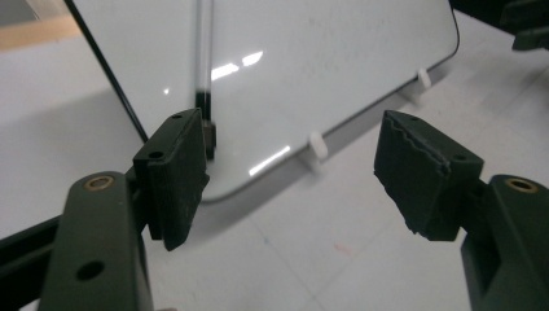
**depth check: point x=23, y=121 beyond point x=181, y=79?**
yep

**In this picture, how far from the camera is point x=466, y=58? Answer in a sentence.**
The depth of point x=466, y=58 is 40.8 cm.

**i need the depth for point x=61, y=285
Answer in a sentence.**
The z-distance from the camera to point x=61, y=285 is 4.8 cm.

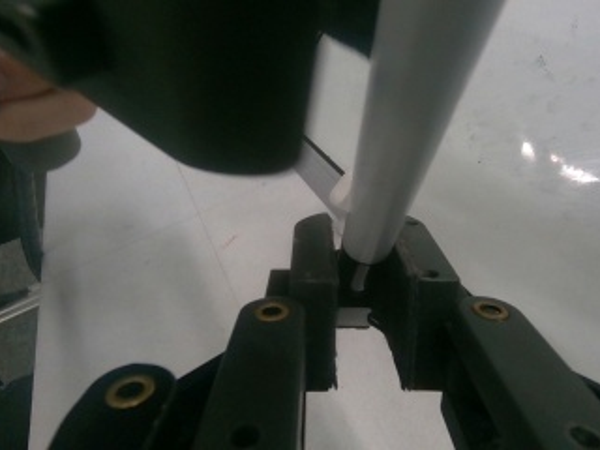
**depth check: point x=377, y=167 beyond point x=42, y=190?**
nope

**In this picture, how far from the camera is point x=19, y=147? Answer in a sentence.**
The depth of point x=19, y=147 is 13.7 cm.

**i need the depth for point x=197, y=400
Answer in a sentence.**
The z-distance from the camera to point x=197, y=400 is 6.6 cm.

